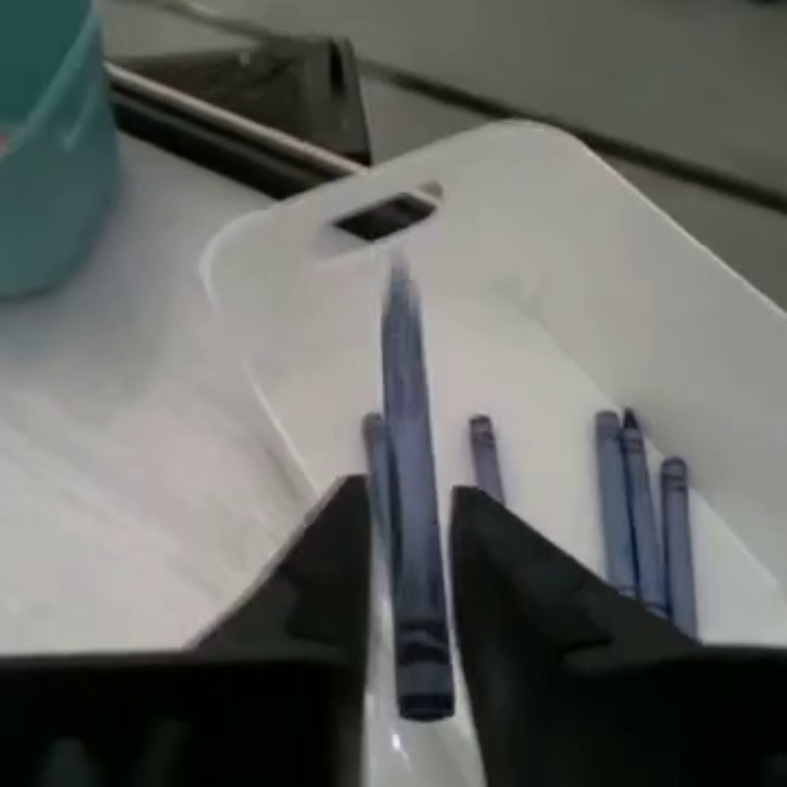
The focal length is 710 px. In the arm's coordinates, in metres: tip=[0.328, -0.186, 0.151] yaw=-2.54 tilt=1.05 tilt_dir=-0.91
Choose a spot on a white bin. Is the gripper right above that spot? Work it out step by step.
White bin: at (593, 315)
Spot straight below the gripper: (424, 754)
Offset right in the picture: about 0.079 m
Offset up in the picture: about 0.150 m
Picture right, in the arm's axes = (cos(yaw), sin(yaw)) = (cos(-2.54), sin(-2.54)) = (-0.824, -0.566)
Picture up, in the arm's axes = (-sin(yaw), cos(yaw)) = (0.566, -0.824)
Move = offset right * picture right + offset up * picture up = 0.079 * (-0.824, -0.566) + 0.150 * (0.566, -0.824) = (0.020, -0.168) m
Goal = tip + move = (0.328, -0.186) + (0.020, -0.168) = (0.348, -0.354) m
Distance to move = sqrt(0.020^2 + (-0.168)^2) = 0.169 m
Lined up (within 0.02 m)? 0.169 >= 0.02, so no
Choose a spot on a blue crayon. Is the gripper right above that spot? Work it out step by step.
Blue crayon: at (617, 536)
Spot straight below the gripper: (424, 754)
Offset right in the picture: about 0.072 m
Offset up in the picture: about 0.064 m
Picture right, in the arm's axes = (cos(yaw), sin(yaw)) = (cos(-2.54), sin(-2.54)) = (-0.824, -0.566)
Picture up, in the arm's axes = (-sin(yaw), cos(yaw)) = (0.566, -0.824)
Move = offset right * picture right + offset up * picture up = 0.072 * (-0.824, -0.566) + 0.064 * (0.566, -0.824) = (-0.023, -0.093) m
Goal = tip + move = (0.328, -0.186) + (-0.023, -0.093) = (0.305, -0.279) m
Distance to move = sqrt((-0.023)^2 + (-0.093)^2) = 0.096 m
Lined up (within 0.02 m)? 0.096 >= 0.02, so no
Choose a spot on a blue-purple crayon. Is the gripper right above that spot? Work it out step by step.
Blue-purple crayon: at (632, 438)
Spot straight below the gripper: (424, 754)
Offset right in the picture: about 0.087 m
Offset up in the picture: about 0.103 m
Picture right, in the arm's axes = (cos(yaw), sin(yaw)) = (cos(-2.54), sin(-2.54)) = (-0.824, -0.566)
Picture up, in the arm's axes = (-sin(yaw), cos(yaw)) = (0.566, -0.824)
Move = offset right * picture right + offset up * picture up = 0.087 * (-0.824, -0.566) + 0.103 * (0.566, -0.824) = (-0.013, -0.134) m
Goal = tip + move = (0.328, -0.186) + (-0.013, -0.134) = (0.315, -0.320) m
Distance to move = sqrt((-0.013)^2 + (-0.134)^2) = 0.135 m
Lined up (within 0.02 m)? 0.135 >= 0.02, so no
